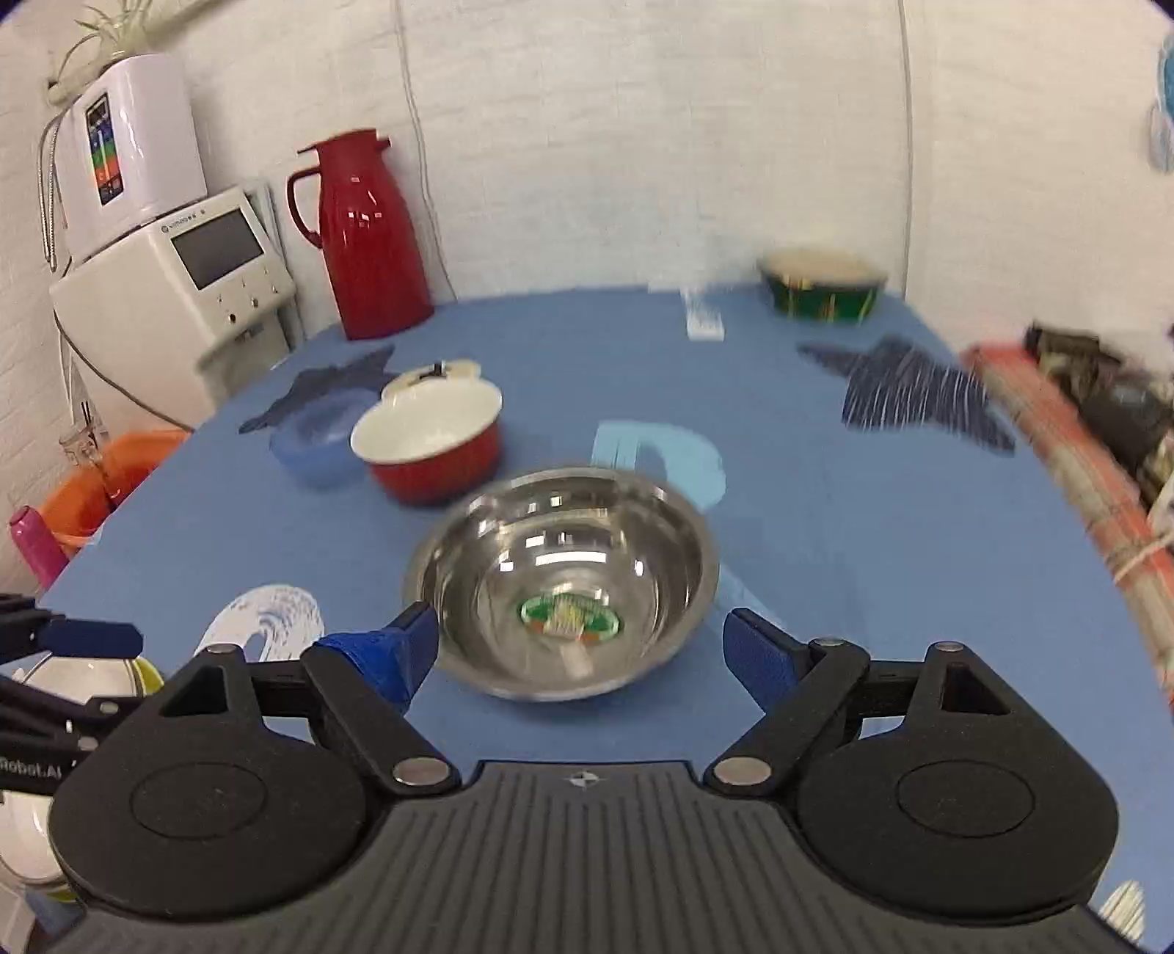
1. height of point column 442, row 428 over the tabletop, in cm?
roughly 2.5 cm
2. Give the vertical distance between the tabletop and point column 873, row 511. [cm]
roughly 0.0 cm
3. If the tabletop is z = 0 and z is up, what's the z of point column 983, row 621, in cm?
roughly 0.0 cm
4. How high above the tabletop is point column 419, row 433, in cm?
roughly 2.5 cm
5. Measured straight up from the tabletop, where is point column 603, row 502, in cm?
roughly 3.3 cm
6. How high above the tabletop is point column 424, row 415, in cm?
roughly 3.7 cm
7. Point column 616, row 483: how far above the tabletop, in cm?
roughly 4.1 cm
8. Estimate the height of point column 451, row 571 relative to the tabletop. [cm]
roughly 2.8 cm
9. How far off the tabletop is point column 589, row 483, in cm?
roughly 4.0 cm
